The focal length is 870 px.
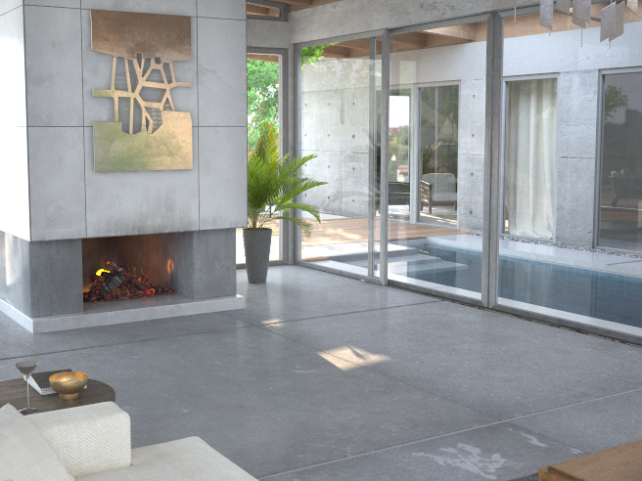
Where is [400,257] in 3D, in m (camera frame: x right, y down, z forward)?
(0.85, 0.18, 9.34)

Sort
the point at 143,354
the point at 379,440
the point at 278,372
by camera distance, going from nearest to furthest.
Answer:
1. the point at 379,440
2. the point at 278,372
3. the point at 143,354

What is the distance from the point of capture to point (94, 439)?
3467 millimetres

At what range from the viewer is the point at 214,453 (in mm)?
3732

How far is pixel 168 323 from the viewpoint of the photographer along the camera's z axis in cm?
753

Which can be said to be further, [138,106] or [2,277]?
[2,277]

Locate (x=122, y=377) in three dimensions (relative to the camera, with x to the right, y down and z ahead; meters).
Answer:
(-1.34, 0.93, 5.84)

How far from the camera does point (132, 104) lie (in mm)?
7312

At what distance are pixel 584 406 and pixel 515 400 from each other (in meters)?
0.40

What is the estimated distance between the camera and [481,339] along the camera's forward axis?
7050 millimetres

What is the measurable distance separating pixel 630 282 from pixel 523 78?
2017 mm

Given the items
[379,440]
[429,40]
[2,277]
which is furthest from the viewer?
[429,40]

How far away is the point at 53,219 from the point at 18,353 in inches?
47.4

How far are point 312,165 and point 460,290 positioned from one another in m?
2.74

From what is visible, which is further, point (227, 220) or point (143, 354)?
point (227, 220)

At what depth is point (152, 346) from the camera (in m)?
6.70

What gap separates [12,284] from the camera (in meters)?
7.65

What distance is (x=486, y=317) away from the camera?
7.90 meters

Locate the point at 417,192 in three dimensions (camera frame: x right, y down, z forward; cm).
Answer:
(99, -50, 903)

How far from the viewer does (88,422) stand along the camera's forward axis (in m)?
3.47

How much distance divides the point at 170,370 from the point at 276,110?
5261 mm

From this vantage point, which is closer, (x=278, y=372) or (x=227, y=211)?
(x=278, y=372)

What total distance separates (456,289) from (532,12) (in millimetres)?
2726
